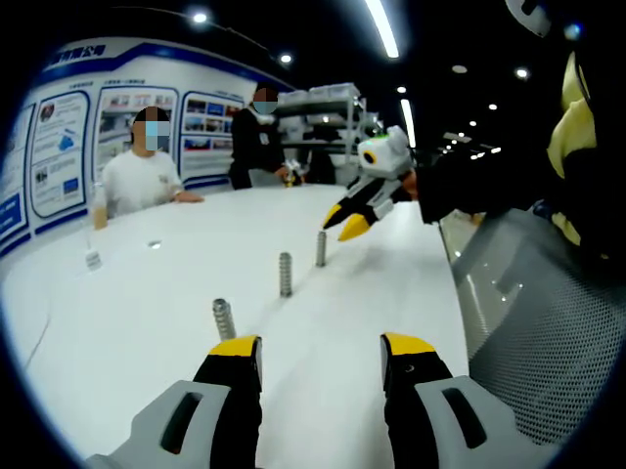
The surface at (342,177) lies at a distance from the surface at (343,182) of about 62 mm.
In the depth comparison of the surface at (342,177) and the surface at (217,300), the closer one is the surface at (217,300).
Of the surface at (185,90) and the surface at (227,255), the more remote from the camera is the surface at (185,90).
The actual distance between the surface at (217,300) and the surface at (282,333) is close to 81 mm.
